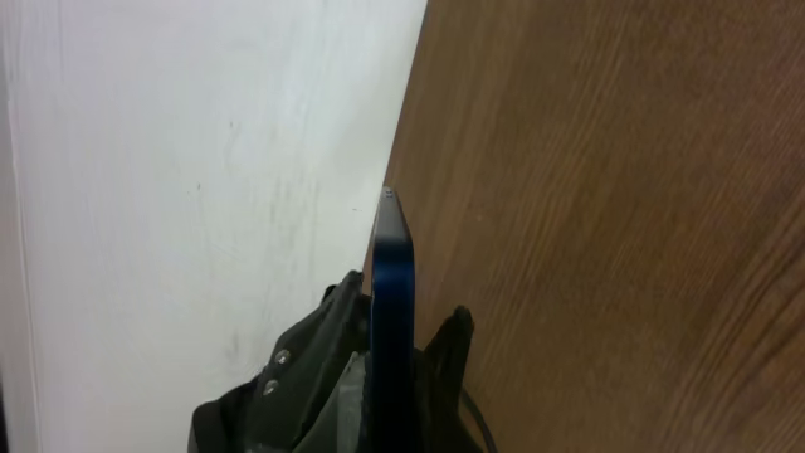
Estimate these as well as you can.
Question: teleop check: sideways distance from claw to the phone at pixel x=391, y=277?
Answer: left: 0.001 meters

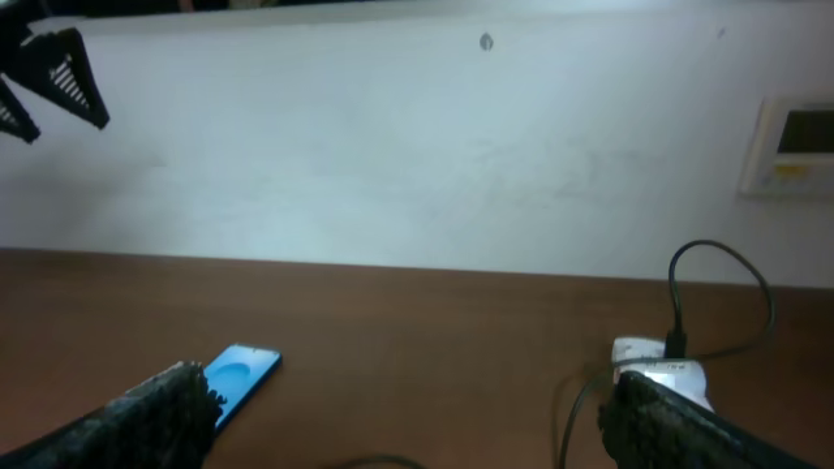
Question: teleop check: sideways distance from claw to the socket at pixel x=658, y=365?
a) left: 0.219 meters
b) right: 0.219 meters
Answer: b

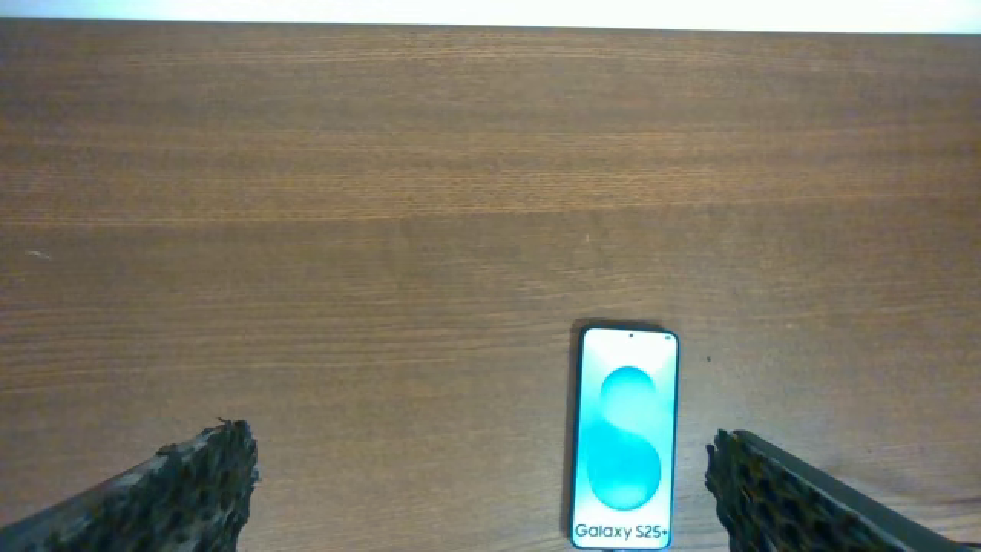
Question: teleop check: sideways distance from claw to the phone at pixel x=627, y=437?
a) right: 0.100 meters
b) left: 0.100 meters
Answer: a

